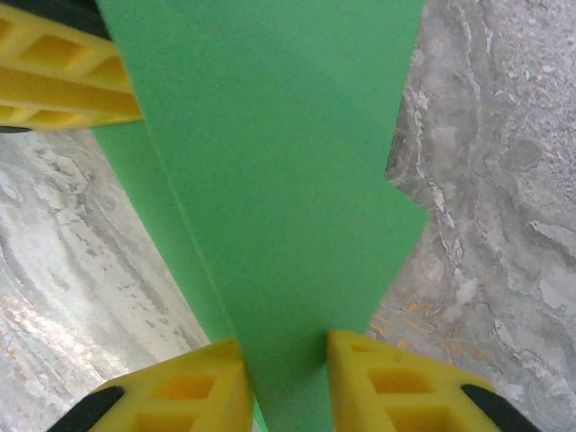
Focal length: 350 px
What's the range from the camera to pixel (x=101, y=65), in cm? approx. 6.7 centimeters
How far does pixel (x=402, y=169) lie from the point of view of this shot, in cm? approx. 11.6 centimeters
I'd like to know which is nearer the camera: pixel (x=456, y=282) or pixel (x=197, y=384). pixel (x=197, y=384)
